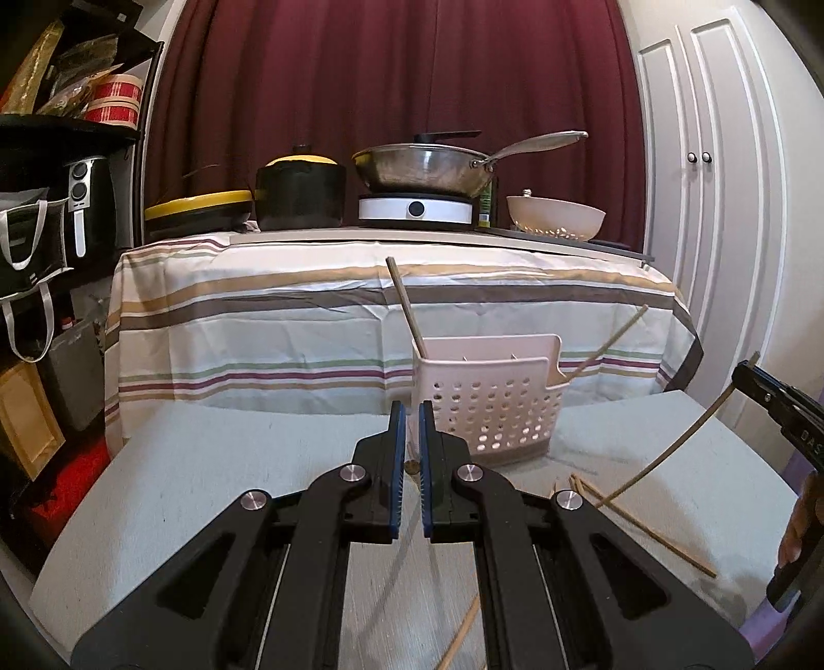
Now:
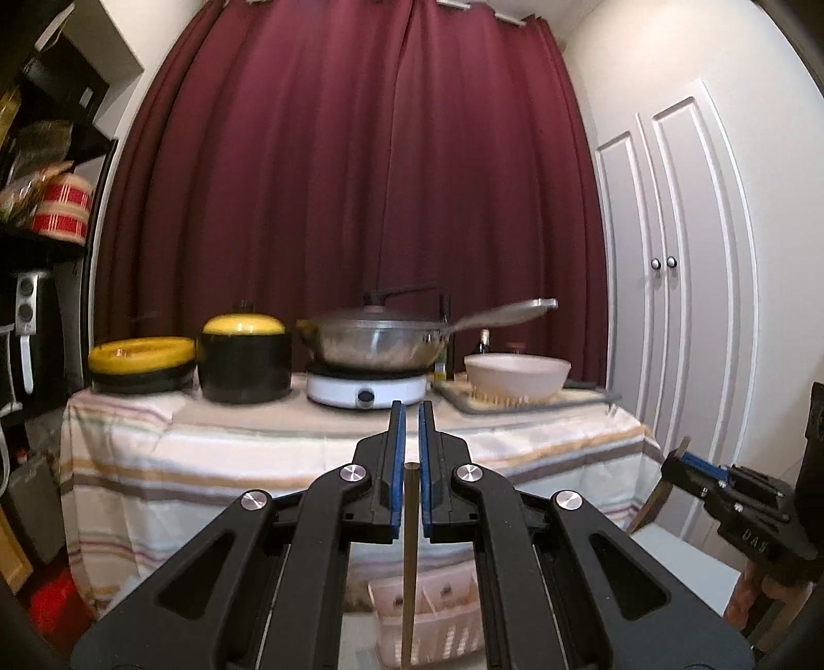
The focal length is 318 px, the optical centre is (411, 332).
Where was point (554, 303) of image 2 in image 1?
[585, 134]
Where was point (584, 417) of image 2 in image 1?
[618, 261]
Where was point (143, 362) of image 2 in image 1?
[201, 201]
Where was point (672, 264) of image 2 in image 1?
[707, 159]
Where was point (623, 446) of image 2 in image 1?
[655, 295]
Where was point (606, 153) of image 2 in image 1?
[647, 56]
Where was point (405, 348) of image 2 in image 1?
[453, 170]
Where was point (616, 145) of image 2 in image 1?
[657, 50]
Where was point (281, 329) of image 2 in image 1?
[336, 163]
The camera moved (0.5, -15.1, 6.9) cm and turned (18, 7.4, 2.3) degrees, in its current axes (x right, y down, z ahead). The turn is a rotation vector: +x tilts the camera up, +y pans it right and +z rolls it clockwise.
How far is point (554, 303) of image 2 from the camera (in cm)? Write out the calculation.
In image 1: (585, 134)
Lens distortion: too large to triangulate
Depth by eye ~ 43.8 cm
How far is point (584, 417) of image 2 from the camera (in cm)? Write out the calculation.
In image 1: (618, 261)
Lens distortion: too large to triangulate
Depth by eye ~ 56.2 cm
